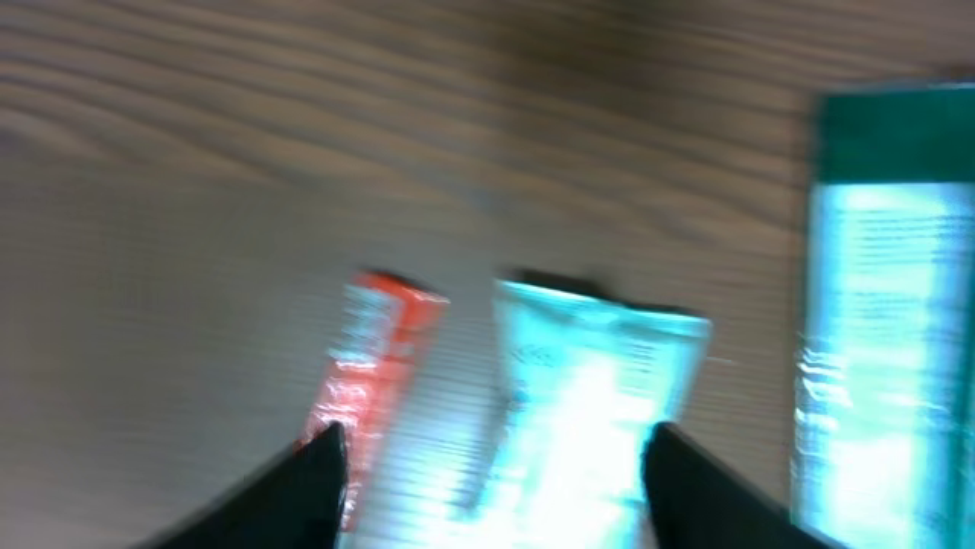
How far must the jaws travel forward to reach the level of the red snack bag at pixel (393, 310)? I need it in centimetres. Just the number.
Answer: 12.3
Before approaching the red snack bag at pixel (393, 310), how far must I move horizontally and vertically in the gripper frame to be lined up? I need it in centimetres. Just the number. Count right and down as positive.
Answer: [-4.3, 4.0]
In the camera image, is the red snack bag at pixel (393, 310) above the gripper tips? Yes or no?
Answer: yes
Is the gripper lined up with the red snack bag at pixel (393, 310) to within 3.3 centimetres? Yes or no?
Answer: no
